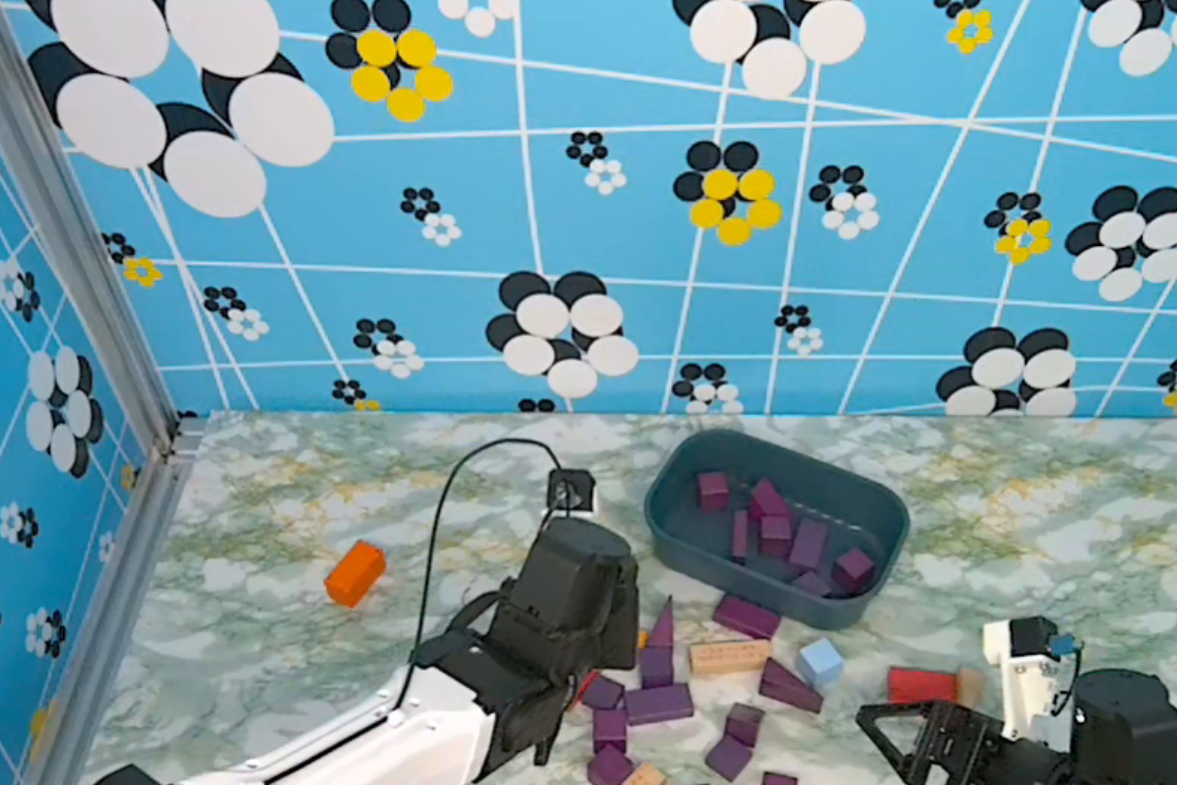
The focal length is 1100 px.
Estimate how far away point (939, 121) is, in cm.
99.4
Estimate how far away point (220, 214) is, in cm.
107.0
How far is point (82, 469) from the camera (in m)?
1.13
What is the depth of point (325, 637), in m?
1.05
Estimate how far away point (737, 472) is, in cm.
115.3
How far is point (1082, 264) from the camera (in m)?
1.11
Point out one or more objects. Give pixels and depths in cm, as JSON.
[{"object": "orange brick", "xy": [351, 579], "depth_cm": 106.9}, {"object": "dark teal storage bin", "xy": [810, 542], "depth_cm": 110.9}, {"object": "purple brick beside bin", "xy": [728, 612], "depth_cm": 106.0}]
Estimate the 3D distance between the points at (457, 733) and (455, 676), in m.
0.04
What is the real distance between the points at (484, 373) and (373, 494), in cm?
18.1
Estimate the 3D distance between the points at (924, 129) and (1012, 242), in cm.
16.6
